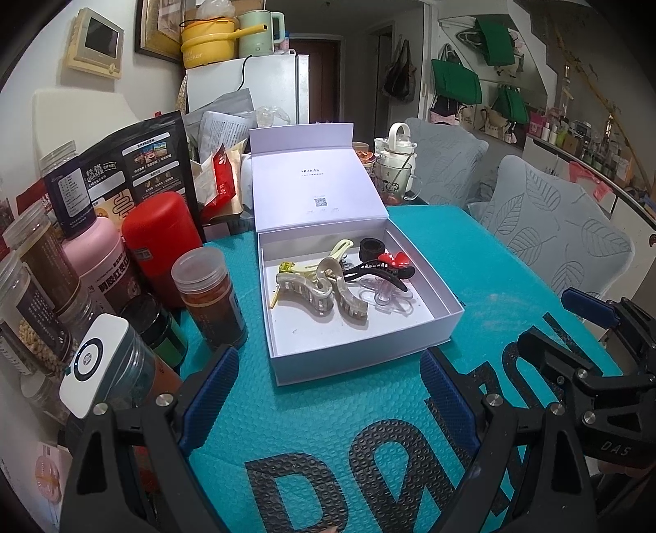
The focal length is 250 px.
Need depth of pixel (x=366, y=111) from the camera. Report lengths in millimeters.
I'd say 2767 millimeters.

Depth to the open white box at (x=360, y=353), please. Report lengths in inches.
Approximately 9.7 inches.

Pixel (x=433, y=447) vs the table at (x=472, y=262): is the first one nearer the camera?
Yes.

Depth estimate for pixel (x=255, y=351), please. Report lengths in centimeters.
Maybe 28.1 centimeters.

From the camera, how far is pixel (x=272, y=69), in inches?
Its depth is about 28.8 inches.

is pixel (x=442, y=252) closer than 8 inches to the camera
No.

